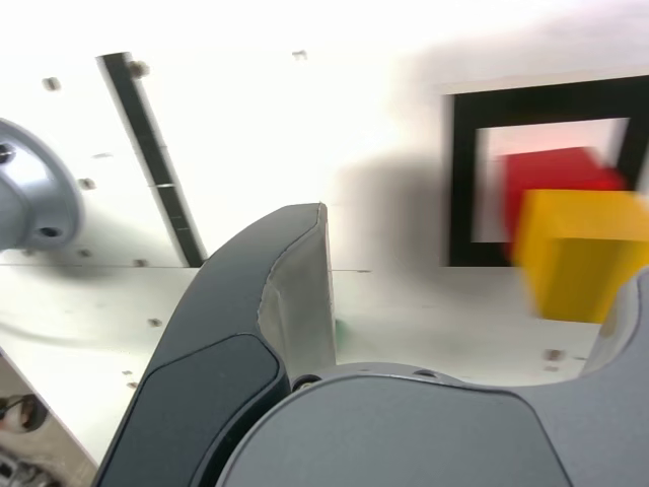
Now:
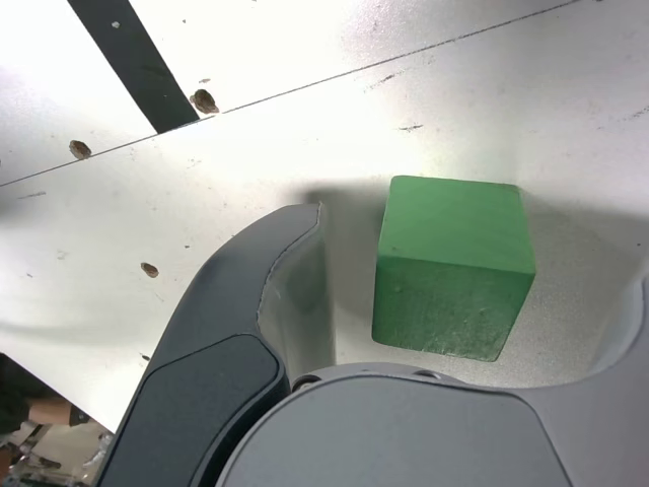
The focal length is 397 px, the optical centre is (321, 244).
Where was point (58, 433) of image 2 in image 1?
out of view
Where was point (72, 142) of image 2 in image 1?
[137, 259]
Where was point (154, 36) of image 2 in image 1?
[199, 235]
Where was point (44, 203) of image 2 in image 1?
[104, 279]
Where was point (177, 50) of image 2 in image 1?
[207, 242]
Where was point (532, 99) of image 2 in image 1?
[345, 291]
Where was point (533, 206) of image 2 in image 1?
[349, 327]
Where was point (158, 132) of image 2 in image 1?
[187, 266]
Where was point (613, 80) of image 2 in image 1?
[371, 291]
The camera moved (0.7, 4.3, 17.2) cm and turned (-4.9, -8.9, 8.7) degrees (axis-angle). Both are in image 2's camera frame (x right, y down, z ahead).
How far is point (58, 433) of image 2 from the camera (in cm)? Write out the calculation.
In image 1: out of view, so can't triangulate
Estimated depth: about 291.2 cm
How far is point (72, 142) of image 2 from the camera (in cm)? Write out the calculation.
In image 1: (137, 259)
Lens distortion: small
Without the rotation = (137, 259) rotated by (4.9, 8.9, -8.7) degrees = (209, 247)
Disparity in x = 209 - 72 = 137 px
Pixels from centre = 209 - 321 = -112 px
Depth = (focal length * move right - pixels from centre * move ahead) / disparity = (397 * 0.7 - (-112) * 17.2) / 137 = (277.9 - (-1926.4)) / 137 = 2204.3 / 137 = 16.1 cm
